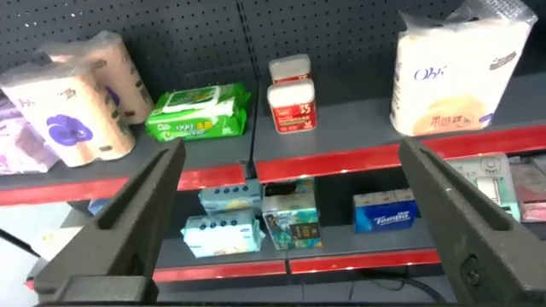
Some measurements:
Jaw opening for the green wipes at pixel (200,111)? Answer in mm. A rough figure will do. about 107 mm
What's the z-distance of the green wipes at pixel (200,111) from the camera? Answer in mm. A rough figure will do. about 538 mm
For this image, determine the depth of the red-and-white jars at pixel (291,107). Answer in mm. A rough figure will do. about 493 mm
